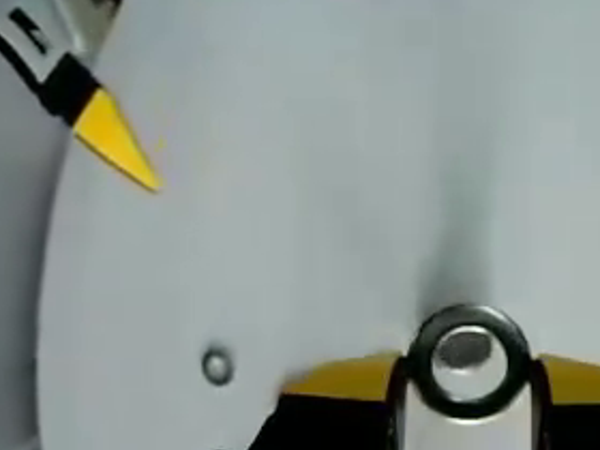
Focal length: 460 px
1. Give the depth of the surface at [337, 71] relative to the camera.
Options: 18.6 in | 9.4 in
9.4 in
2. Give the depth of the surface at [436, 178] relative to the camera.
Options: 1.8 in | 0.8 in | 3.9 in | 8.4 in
8.4 in
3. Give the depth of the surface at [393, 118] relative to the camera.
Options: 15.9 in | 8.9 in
8.9 in
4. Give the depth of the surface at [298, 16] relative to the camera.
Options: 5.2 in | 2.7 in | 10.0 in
10.0 in
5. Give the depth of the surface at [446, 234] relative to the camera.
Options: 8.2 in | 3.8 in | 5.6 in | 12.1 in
8.2 in
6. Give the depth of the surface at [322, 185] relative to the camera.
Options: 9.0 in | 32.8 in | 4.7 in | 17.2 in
9.0 in
